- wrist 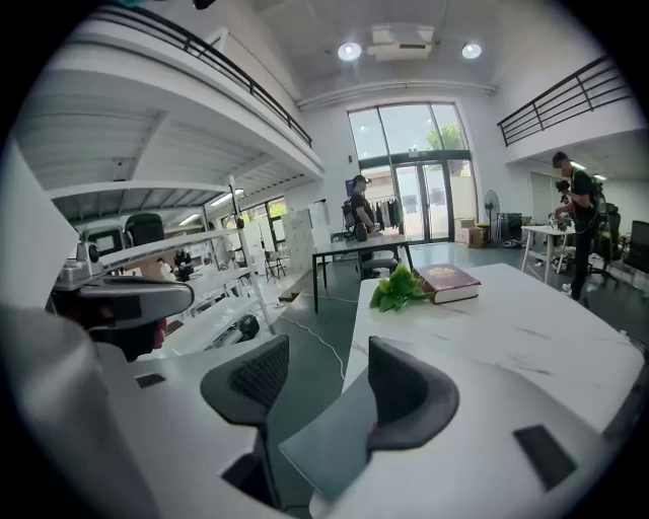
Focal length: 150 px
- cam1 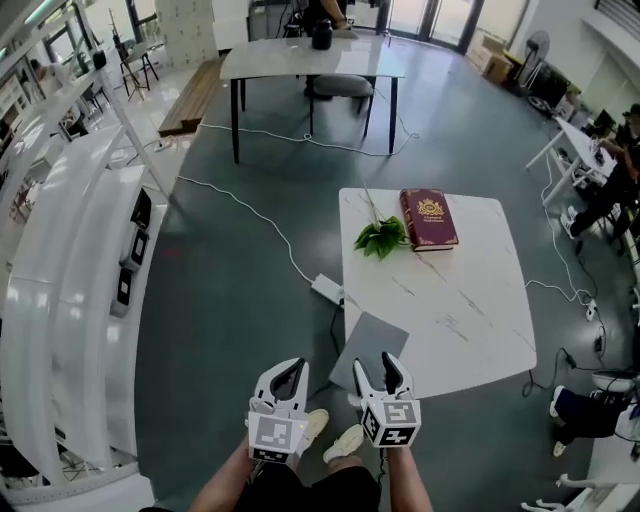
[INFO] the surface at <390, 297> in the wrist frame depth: 0.45 m
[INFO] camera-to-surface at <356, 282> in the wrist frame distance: 2.58 m
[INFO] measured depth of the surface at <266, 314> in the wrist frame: 1.73 m
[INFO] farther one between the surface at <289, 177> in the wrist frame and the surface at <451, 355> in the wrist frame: The surface at <289, 177> in the wrist frame
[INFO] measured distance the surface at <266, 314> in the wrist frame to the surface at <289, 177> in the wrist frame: 3.84 m
